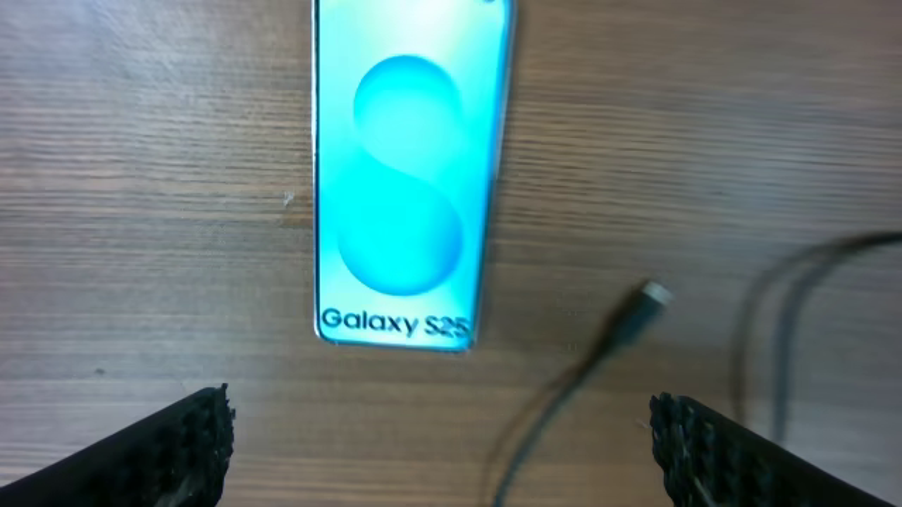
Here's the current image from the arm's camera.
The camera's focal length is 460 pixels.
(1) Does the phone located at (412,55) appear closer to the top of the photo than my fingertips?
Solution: Yes.
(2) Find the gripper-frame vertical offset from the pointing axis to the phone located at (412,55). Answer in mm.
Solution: Seen from the wrist camera, the phone located at (412,55) sits off the gripper axis vertically, at 64 mm up.
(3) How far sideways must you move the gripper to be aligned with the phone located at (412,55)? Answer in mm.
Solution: The left/right gap between the gripper fingers and the phone located at (412,55) measures 14 mm left.
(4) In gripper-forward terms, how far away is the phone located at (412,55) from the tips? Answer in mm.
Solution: Ignoring sideways offset, the phone located at (412,55) is ahead of the fingertips along the tool axis by 114 mm.
